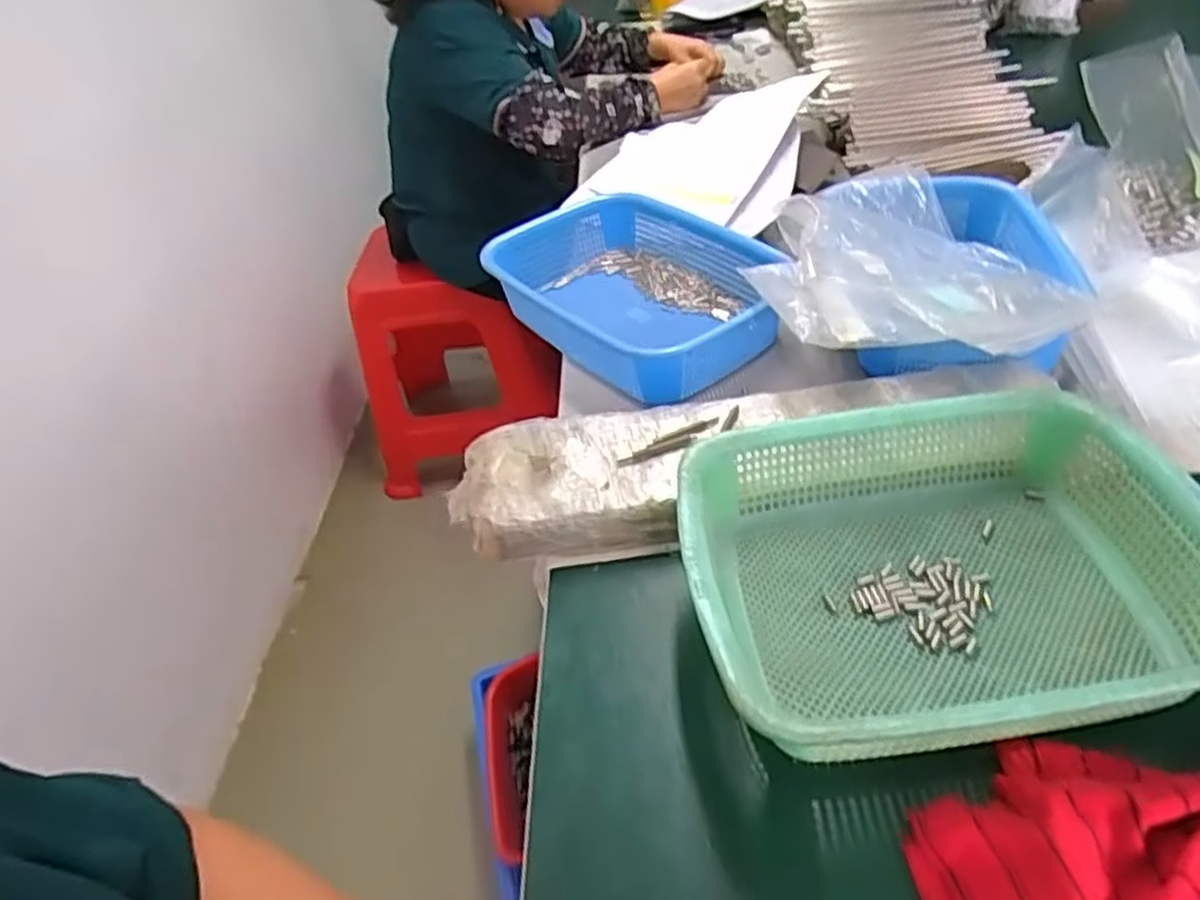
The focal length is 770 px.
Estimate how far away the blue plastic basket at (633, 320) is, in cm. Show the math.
Edge pixels: (494, 239), (765, 352)
Physical size ≈ 29.1 cm
Size in pixels = √((765 − 494)² + (352 − 239)²) = 294 px
Distance = focal length × physical size / size in pixels = 770 × 29.1 / 294 = 76.2 cm
